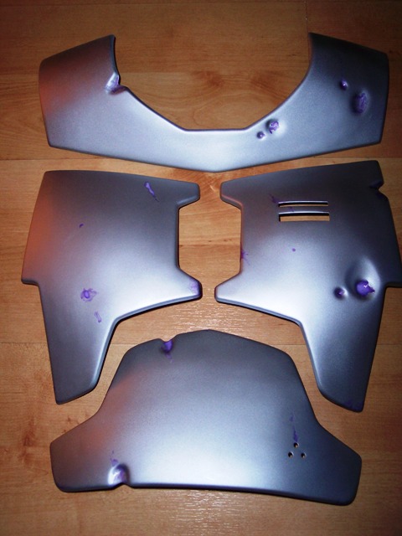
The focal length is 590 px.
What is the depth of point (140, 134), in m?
0.588
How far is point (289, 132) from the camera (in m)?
0.588
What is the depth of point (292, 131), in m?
0.588
